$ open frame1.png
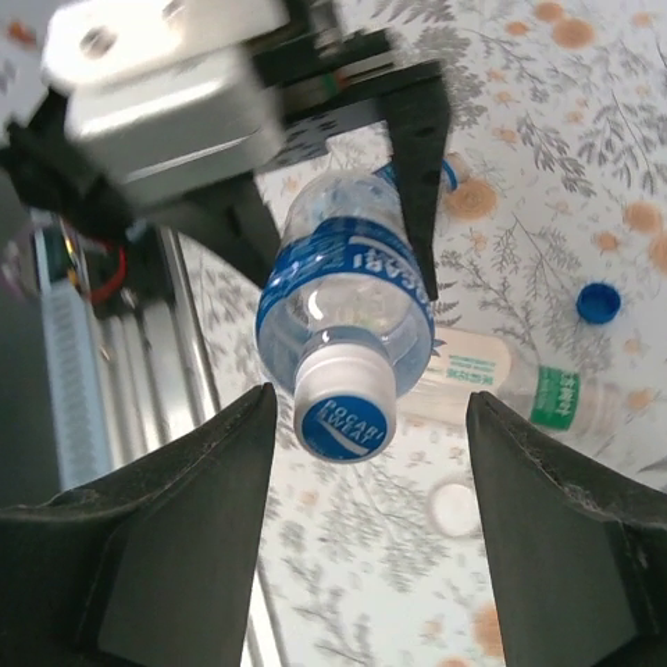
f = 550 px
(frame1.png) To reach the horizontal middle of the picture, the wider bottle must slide left.
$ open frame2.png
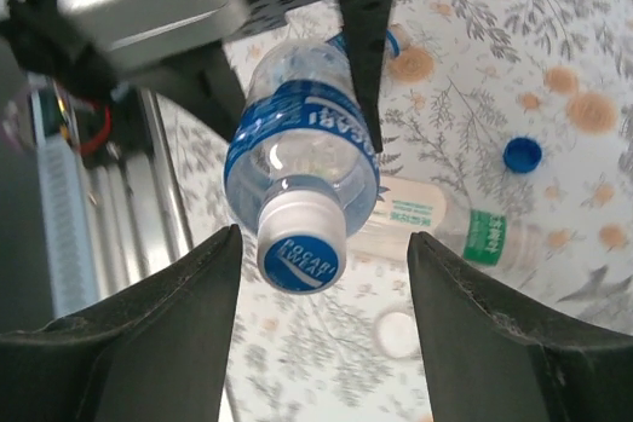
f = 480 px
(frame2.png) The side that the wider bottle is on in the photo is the right.
